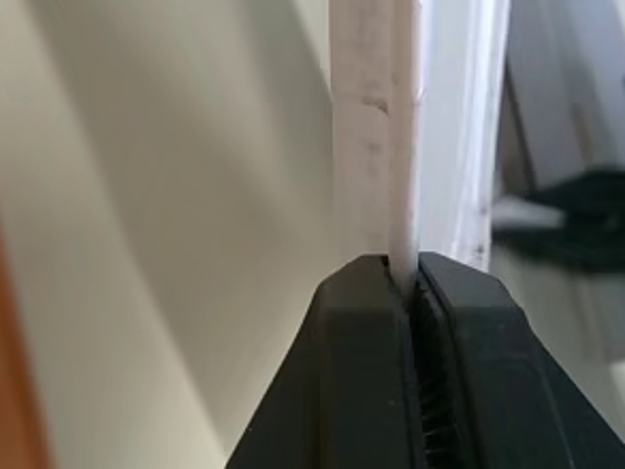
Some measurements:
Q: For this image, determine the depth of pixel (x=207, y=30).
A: Around 7.4 inches.
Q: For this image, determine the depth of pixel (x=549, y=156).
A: Around 13.6 inches.
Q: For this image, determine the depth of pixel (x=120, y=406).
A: Around 5.5 inches.
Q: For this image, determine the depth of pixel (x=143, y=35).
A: Around 6.7 inches.
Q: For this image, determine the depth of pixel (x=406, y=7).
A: Around 3.3 inches.
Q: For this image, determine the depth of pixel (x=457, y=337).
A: Around 2.9 inches.
